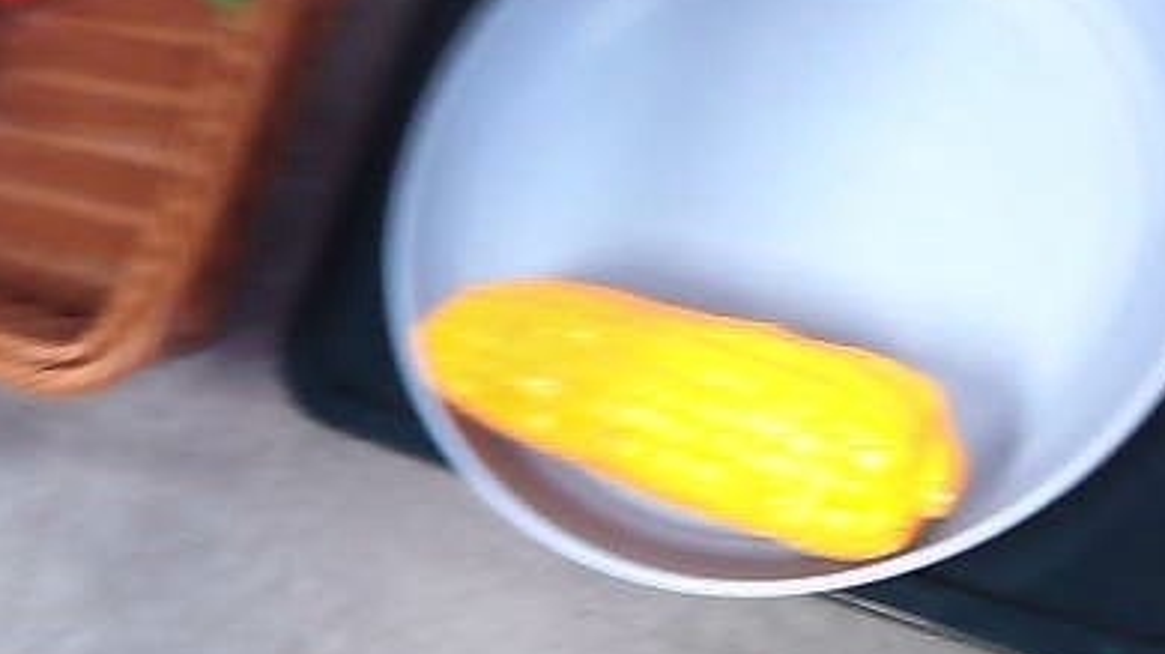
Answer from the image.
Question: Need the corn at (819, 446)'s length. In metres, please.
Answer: 0.133 metres

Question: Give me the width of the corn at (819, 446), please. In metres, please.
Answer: 0.042 metres

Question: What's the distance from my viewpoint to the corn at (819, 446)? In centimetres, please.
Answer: 27.7 centimetres

